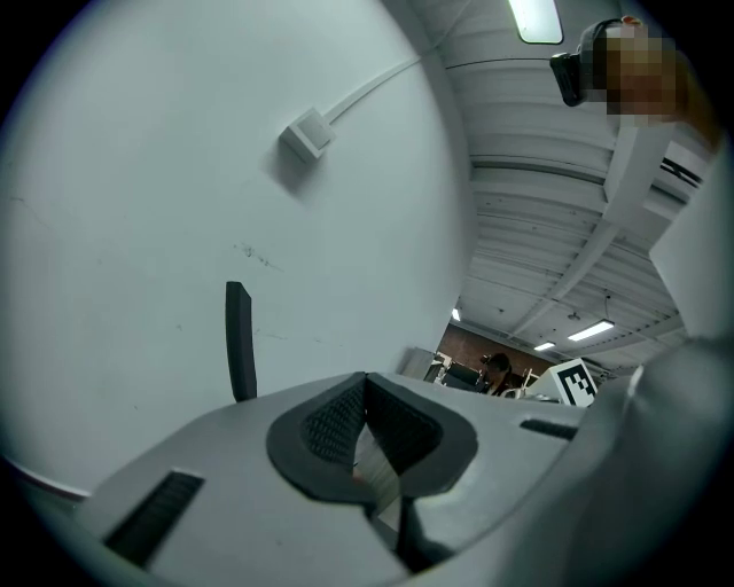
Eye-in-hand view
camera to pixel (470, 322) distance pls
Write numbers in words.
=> five hundred ninety-five centimetres
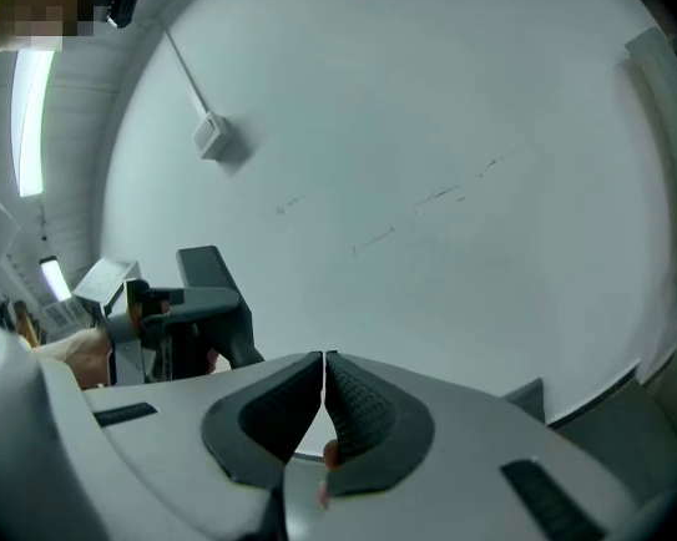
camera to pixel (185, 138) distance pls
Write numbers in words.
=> thirty-nine centimetres
